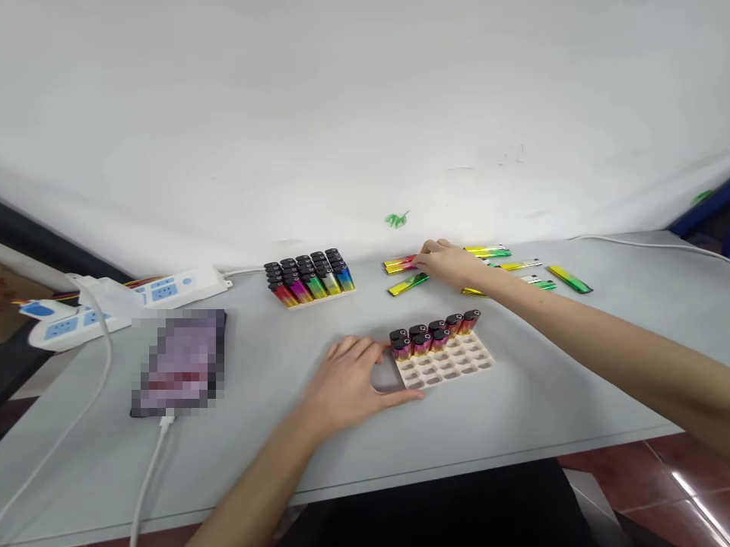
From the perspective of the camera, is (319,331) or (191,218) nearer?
(319,331)

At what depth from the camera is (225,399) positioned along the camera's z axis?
342 mm

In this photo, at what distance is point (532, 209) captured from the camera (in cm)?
39.9

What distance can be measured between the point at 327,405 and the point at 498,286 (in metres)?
0.252

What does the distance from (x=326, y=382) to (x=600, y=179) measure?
58.1 centimetres

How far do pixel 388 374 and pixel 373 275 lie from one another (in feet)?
0.727

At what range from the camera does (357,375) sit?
0.860ft

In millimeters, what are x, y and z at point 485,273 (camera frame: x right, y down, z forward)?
(155, 0, 291)

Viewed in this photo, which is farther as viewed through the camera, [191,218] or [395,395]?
[191,218]

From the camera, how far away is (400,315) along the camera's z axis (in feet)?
1.209

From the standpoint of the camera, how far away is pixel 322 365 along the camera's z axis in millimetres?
293

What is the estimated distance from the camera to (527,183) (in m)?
0.358

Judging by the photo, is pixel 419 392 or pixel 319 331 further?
pixel 319 331

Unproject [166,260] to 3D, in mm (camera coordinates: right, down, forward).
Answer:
(-369, -33, 516)

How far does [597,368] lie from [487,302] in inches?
6.83

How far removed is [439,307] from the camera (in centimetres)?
36.9

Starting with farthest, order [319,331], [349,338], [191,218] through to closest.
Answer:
[191,218] > [319,331] > [349,338]

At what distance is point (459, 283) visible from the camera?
0.313 meters

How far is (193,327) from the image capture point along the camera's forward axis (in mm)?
399

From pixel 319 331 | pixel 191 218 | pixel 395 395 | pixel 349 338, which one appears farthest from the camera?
pixel 191 218

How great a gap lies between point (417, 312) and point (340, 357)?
142 mm

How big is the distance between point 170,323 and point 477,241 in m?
0.539

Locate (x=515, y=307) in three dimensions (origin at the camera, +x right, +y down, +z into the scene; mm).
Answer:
(178, 54, 264)
